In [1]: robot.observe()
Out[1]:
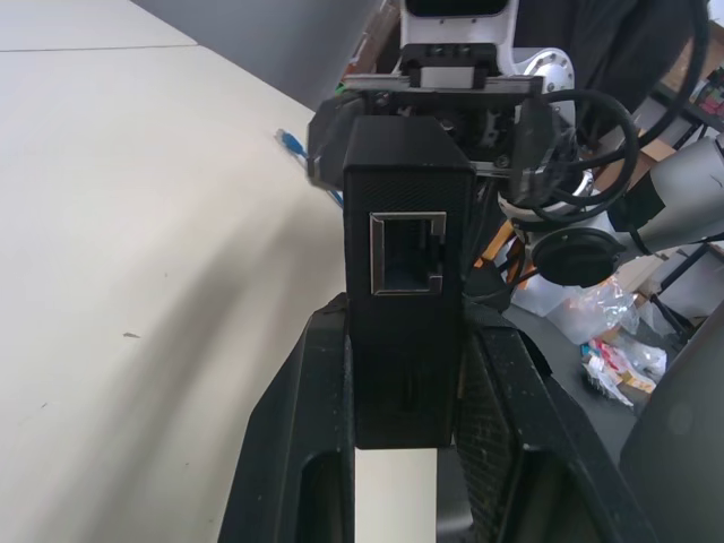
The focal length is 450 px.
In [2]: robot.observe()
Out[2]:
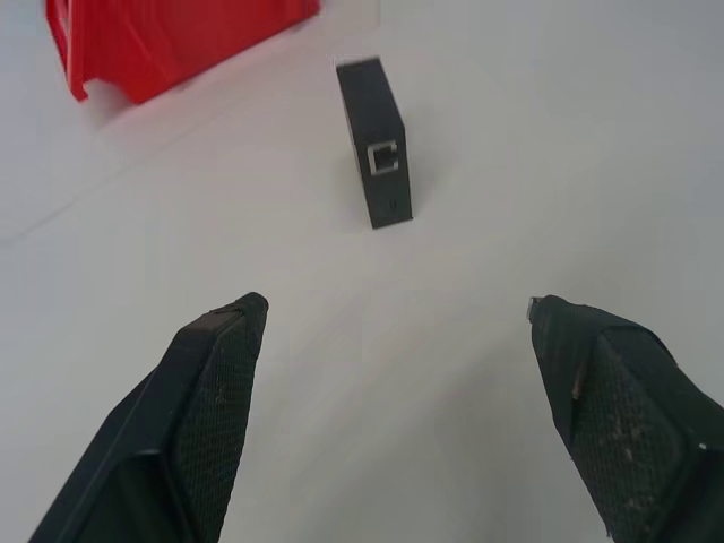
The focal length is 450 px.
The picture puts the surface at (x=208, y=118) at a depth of 11 inches.
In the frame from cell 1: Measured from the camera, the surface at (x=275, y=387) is 3 inches away.
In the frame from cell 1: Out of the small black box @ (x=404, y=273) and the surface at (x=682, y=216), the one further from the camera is the surface at (x=682, y=216).
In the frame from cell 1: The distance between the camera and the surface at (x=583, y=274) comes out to 13 inches.
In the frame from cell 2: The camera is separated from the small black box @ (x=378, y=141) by 6 inches.
